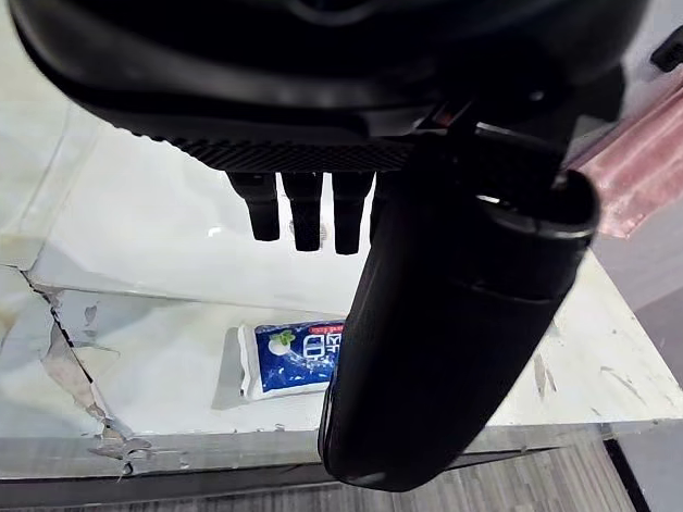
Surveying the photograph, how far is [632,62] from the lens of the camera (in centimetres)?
55.5

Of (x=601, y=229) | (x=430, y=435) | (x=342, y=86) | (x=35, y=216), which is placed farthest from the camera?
(x=601, y=229)

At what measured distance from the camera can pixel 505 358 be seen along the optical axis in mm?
58

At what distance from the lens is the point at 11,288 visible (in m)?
0.201

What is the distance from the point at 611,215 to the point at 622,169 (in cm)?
15.2

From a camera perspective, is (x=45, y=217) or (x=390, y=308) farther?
(x=45, y=217)

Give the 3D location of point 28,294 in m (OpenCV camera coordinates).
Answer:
(-0.187, 0.023, 0.203)

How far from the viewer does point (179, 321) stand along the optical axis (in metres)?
0.220

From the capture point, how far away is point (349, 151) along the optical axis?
0.223 feet

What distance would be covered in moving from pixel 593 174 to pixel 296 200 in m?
0.733

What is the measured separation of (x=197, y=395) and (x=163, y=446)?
3.7 centimetres

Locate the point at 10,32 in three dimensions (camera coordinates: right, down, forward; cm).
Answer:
(-35.6, -24.1, 36.6)

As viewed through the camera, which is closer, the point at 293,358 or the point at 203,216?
the point at 293,358

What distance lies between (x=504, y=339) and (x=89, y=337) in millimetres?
229

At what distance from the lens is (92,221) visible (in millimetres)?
255

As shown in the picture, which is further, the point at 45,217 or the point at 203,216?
the point at 203,216

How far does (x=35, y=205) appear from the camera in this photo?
24.5 centimetres

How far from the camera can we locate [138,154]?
31.8 cm

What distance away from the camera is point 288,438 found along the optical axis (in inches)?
8.54

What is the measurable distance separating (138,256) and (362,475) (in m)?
0.235

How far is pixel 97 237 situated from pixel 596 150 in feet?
2.644

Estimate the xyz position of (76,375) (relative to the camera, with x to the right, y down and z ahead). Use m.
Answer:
(-0.146, 0.066, 0.184)

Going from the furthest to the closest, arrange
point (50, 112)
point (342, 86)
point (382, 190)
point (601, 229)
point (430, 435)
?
1. point (601, 229)
2. point (50, 112)
3. point (382, 190)
4. point (430, 435)
5. point (342, 86)
